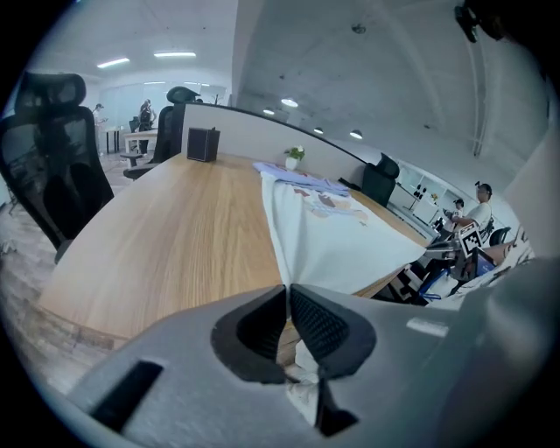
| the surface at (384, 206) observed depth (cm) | 119.2 |
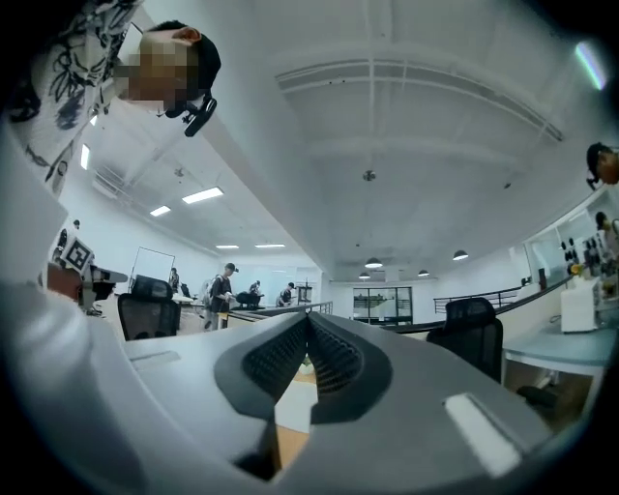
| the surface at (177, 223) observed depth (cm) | 473.3 |
